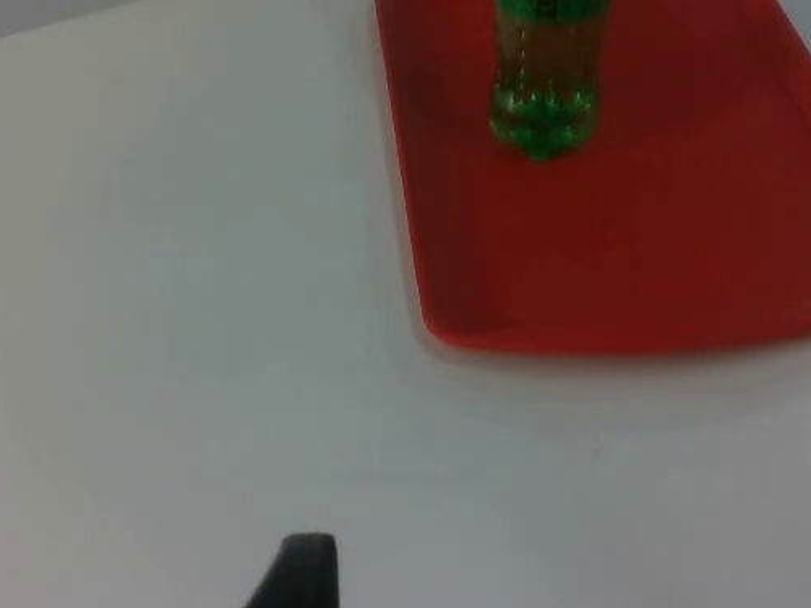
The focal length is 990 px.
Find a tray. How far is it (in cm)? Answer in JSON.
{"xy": [682, 245], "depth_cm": 53.1}
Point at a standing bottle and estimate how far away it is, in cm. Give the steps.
Pixel: (547, 34)
Edge pixels: (497, 37), (601, 41)
Size in pixels = √((601 − 497)² + (41 − 37)²) = 104 px
Physical size ≈ 5.5 cm
Depth = focal length × physical size / size in pixels = 990 × 5.5 / 104 = 52.4 cm
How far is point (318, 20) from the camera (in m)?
0.693
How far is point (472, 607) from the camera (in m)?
0.412
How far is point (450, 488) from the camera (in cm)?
44.8
